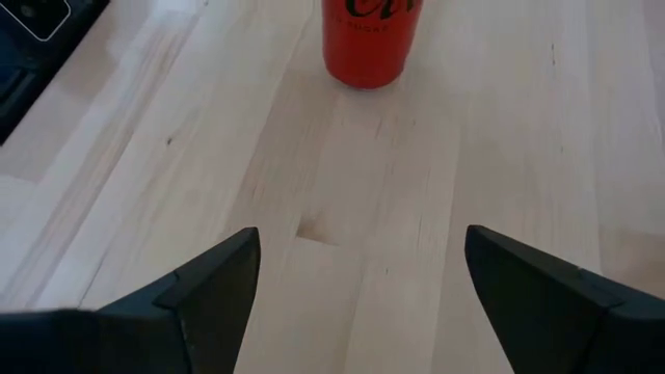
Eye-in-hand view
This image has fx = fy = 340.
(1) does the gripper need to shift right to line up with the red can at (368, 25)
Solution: Yes
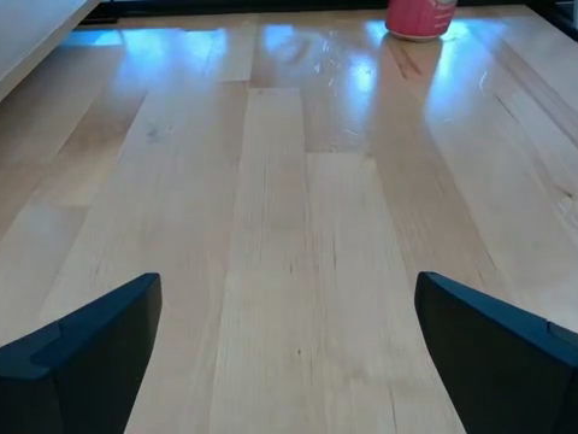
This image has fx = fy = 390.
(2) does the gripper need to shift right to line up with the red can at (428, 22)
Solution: Yes
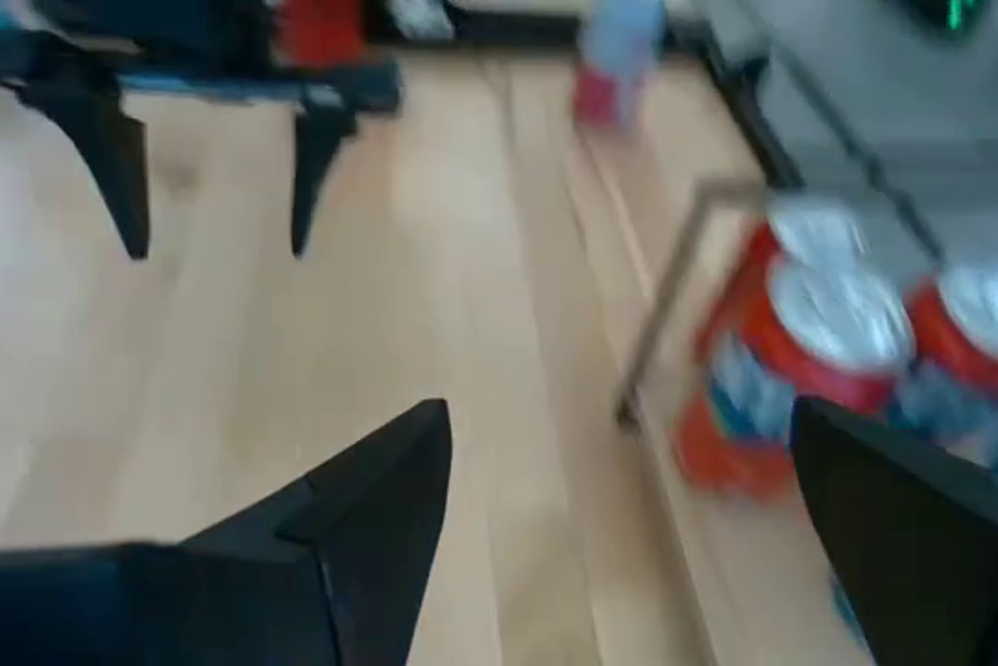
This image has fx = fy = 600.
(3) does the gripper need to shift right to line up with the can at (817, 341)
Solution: Yes
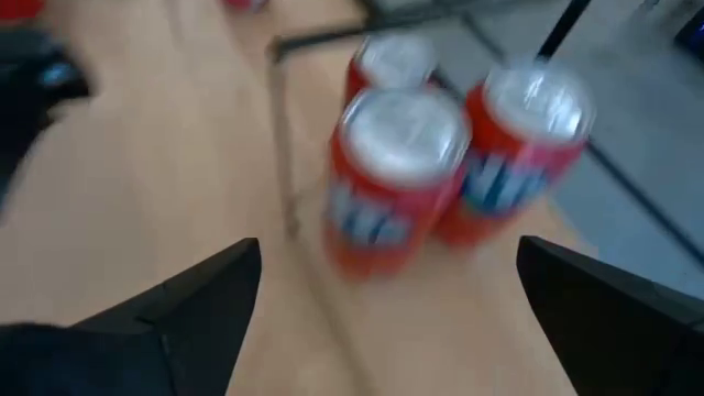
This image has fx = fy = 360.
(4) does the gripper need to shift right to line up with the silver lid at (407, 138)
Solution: Yes
